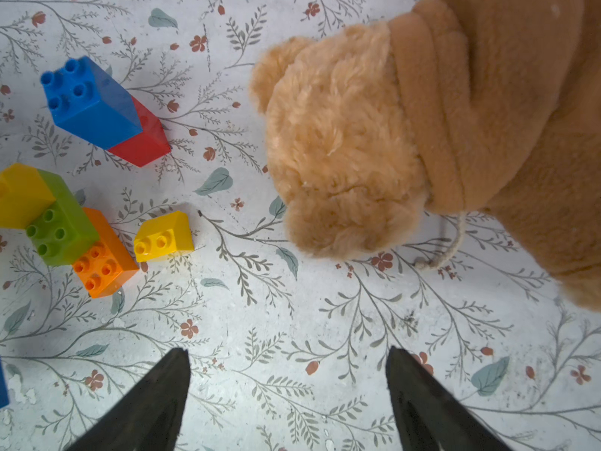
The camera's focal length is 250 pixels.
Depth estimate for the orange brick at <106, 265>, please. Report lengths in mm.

That's 187 millimeters.

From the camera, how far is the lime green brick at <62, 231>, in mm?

The lime green brick at <62, 231> sits about 175 millimeters away.

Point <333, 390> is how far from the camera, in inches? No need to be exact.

I'd estimate 8 inches.

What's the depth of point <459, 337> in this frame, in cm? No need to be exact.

About 19 centimeters from the camera.

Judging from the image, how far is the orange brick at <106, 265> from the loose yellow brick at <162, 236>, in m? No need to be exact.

Approximately 0.05 meters.

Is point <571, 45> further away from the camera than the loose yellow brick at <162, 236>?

nope

